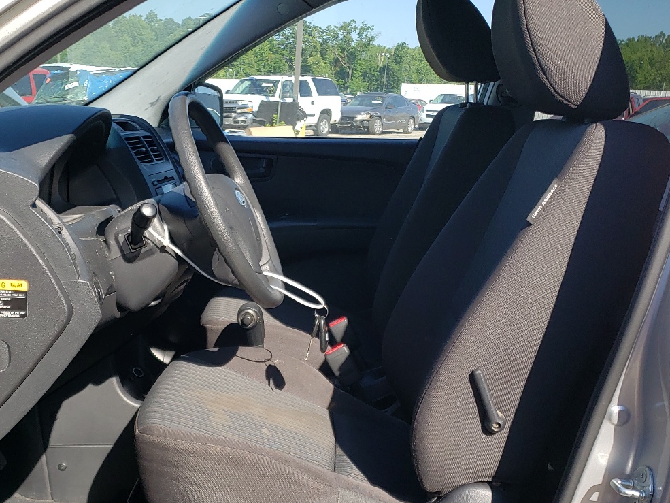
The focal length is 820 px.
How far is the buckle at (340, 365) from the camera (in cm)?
167.3
